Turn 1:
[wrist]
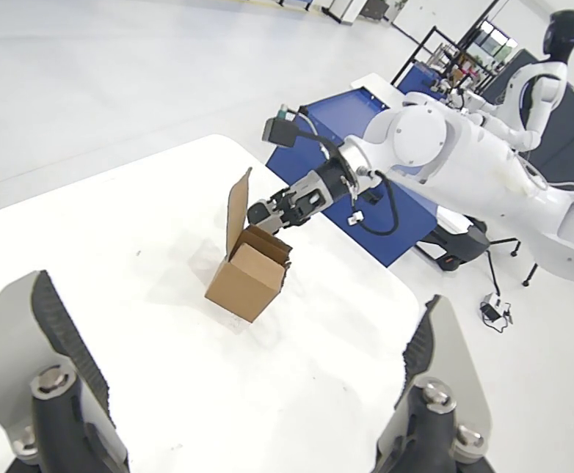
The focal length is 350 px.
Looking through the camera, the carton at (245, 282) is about 0.46 m away.
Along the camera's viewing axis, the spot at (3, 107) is 1.49 m out.
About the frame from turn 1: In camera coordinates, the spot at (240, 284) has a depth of 0.46 m.
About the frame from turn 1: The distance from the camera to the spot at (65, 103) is 1.74 m.
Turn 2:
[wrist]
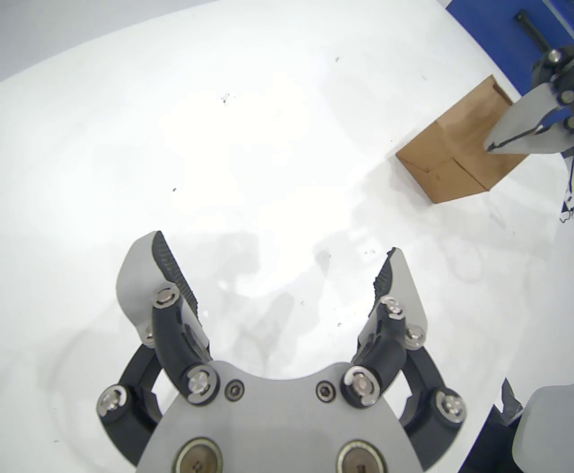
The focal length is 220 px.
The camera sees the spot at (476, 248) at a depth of 0.27 m.
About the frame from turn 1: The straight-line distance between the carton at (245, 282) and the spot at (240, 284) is 0.01 m.
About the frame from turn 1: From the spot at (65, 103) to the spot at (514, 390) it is 3.08 m.
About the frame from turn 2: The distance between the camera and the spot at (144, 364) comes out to 0.08 m.
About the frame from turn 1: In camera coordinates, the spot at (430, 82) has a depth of 2.91 m.
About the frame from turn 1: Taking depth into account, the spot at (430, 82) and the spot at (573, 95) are 2.68 m apart.
